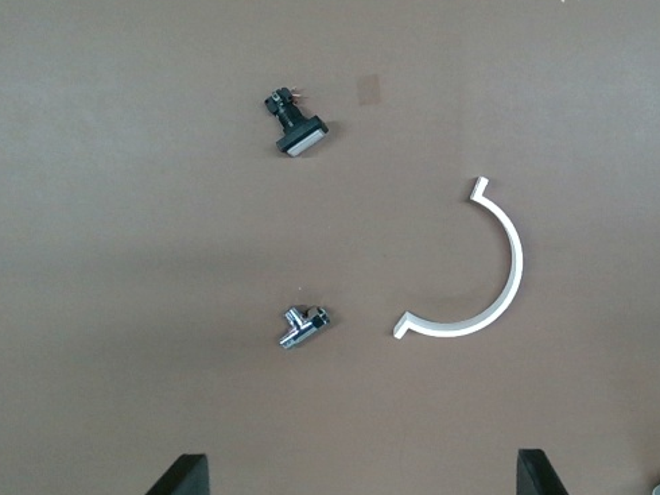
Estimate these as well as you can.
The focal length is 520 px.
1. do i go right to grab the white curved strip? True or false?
true
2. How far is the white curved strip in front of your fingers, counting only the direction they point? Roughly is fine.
roughly 16 in
